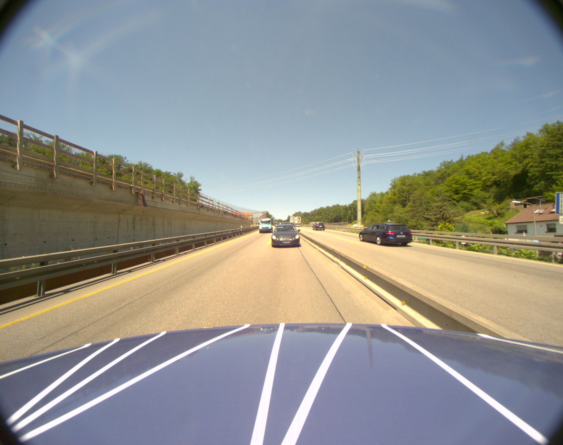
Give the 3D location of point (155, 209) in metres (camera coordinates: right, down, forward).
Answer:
(-9.24, -1.09, 14.36)

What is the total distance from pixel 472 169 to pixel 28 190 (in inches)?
4114

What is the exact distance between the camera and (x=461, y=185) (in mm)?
70810

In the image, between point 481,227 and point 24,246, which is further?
point 481,227

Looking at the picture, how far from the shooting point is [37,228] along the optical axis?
8217 mm

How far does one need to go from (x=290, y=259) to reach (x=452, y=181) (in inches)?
3450

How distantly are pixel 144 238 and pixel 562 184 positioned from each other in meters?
63.4

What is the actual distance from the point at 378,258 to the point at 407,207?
7400 cm

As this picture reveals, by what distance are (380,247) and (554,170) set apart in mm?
55758

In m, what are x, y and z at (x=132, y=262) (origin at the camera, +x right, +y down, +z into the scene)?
(-5.39, 1.37, 7.11)

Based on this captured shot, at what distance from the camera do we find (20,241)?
304 inches

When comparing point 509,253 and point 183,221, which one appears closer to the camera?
point 509,253

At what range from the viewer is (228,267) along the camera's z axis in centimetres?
765

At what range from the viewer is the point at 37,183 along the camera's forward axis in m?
7.40

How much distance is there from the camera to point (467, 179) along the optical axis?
69.3m

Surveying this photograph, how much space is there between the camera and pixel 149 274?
7.00 m

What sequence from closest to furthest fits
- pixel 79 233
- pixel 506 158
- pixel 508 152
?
pixel 79 233 → pixel 508 152 → pixel 506 158

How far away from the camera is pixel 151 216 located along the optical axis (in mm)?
15289

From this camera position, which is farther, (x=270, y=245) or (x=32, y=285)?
(x=270, y=245)

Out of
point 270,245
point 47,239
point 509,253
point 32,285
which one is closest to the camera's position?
point 32,285

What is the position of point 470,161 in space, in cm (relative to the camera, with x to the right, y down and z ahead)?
(6856, -2290, 7219)

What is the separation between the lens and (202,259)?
938 centimetres

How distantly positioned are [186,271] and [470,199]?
91.9 meters
